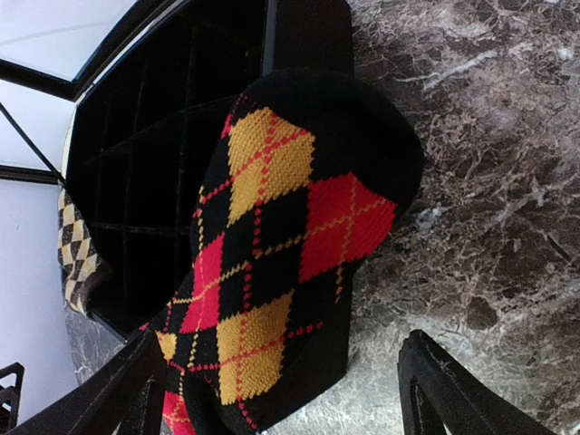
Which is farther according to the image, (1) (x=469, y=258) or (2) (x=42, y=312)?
(2) (x=42, y=312)

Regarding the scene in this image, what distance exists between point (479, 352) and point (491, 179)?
83 mm

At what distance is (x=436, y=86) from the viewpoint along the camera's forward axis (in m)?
0.141

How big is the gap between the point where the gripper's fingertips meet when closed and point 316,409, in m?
0.111

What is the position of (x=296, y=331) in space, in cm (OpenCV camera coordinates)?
(0.6, 4.1, 10.6)

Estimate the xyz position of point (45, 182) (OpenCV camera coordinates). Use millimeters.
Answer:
(-679, -97, 714)

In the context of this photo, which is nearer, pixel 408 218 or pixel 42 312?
pixel 408 218

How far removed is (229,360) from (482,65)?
18.3 cm

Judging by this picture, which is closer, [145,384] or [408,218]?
[145,384]

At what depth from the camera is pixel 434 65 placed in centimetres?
14.2

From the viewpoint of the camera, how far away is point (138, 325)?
0.658 ft

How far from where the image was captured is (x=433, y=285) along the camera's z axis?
13.9cm

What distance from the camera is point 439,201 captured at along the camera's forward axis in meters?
0.140

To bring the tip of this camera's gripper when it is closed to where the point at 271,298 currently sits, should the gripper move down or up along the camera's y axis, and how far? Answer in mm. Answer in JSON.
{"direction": "up", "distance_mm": 23}

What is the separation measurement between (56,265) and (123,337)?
69.3cm

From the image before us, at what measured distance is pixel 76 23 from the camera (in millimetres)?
238

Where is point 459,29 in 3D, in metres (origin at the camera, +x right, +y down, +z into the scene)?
(0.099, -0.104, 0.132)

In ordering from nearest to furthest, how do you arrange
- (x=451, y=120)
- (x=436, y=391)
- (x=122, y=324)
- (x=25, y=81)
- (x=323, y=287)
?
(x=436, y=391) < (x=323, y=287) < (x=451, y=120) < (x=122, y=324) < (x=25, y=81)

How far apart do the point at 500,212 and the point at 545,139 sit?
43 mm

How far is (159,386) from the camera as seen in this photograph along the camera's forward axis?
0.086 m

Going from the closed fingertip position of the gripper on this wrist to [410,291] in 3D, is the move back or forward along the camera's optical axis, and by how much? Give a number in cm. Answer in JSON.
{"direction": "forward", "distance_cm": 5.3}

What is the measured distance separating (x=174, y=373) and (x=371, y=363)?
0.106 metres

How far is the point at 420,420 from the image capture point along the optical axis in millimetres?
76

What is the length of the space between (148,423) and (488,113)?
7.50 inches

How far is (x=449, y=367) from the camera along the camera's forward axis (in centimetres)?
6.6

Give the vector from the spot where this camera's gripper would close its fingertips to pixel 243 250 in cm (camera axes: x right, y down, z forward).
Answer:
(-1.4, -4.0, 1.5)

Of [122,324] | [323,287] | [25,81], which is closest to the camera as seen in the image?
[323,287]
